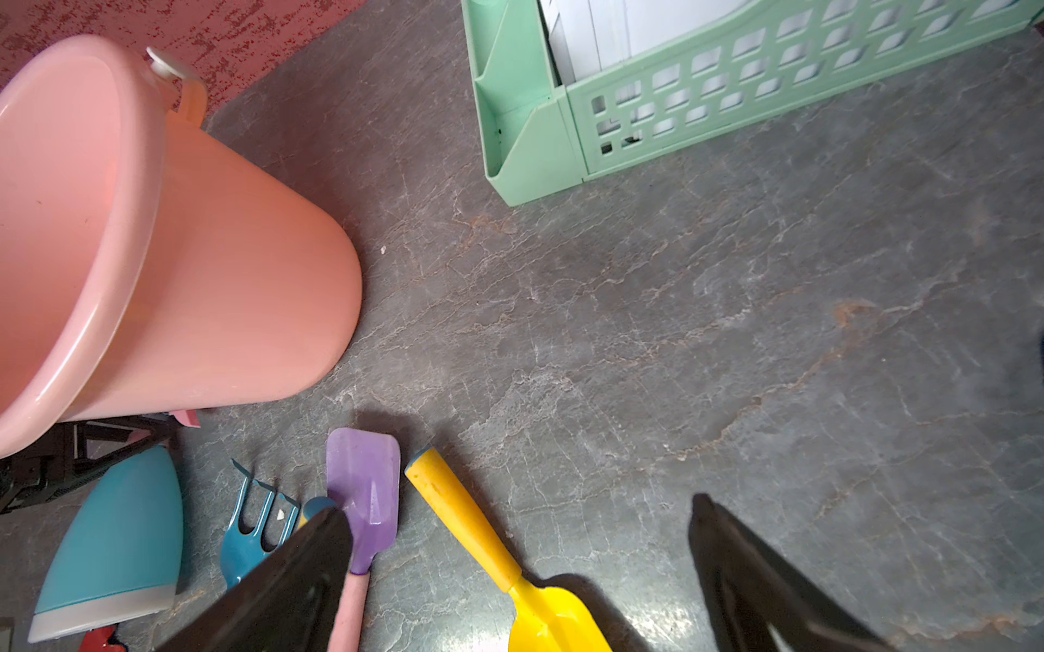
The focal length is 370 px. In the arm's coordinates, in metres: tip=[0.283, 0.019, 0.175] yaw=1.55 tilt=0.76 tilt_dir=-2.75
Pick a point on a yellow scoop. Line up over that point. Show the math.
Yellow scoop: pixel (552, 623)
Going straight down, the gripper lands at: (603, 454)
Gap right in the picture ≈ -0.036 m
Gap up in the picture ≈ -0.099 m
Picture right, in the arm's axes = (cos(yaw), sin(yaw)) = (cos(1.55), sin(1.55)) = (0.021, 1.000)
Picture up, in the arm's axes = (-sin(yaw), cos(yaw)) = (-1.000, 0.021)
Move = gap right * picture right + gap up * picture up = -0.036 * (0.021, 1.000) + (-0.099) * (-1.000, 0.021) = (0.098, -0.038) m
New position = tip + move = (0.283, 0.019) + (0.098, -0.038) = (0.381, -0.019) m
Length of the move = sqrt(0.098^2 + (-0.038)^2) = 0.105 m
Lined up to begin with (within 0.02 m)? 0.105 >= 0.02, so no
